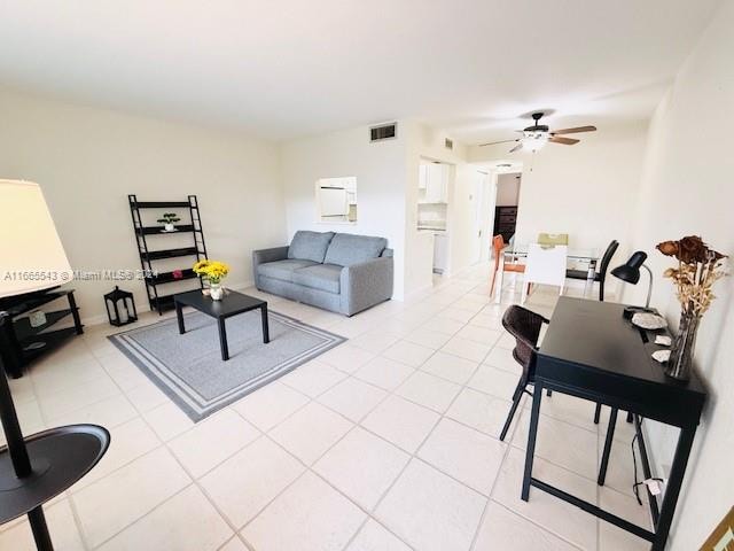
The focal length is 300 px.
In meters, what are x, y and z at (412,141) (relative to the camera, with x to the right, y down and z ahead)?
(0.58, -1.72, 3.88)

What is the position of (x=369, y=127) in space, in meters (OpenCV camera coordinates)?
(0.04, -2.00, 4.09)

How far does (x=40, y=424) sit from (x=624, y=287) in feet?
18.7

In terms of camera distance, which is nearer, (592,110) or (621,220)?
(592,110)

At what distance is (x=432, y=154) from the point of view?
4336 mm

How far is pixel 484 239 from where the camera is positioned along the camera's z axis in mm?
6930

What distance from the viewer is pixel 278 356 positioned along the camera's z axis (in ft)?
9.02

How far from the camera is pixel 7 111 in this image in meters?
2.80

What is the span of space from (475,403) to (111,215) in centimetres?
433

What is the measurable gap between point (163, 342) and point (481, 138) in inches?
204

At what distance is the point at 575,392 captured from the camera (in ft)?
4.01

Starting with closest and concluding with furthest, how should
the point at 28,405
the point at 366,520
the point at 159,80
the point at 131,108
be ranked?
the point at 366,520, the point at 28,405, the point at 159,80, the point at 131,108

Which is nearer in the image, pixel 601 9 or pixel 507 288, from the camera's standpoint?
pixel 601 9

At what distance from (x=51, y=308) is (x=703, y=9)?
5.78 metres

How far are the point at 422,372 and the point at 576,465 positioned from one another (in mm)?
1122

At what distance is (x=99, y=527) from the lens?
133 cm

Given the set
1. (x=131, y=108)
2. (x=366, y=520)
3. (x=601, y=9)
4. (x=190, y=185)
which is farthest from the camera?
(x=190, y=185)

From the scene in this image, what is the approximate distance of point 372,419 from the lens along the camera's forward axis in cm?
196

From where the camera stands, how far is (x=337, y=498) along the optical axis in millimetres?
1442

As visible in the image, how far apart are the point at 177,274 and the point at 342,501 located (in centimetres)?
367

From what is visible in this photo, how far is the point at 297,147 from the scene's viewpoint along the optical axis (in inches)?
198

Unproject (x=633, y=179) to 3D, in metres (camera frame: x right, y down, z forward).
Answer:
(3.73, -1.34, 4.22)

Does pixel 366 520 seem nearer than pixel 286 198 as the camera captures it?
Yes
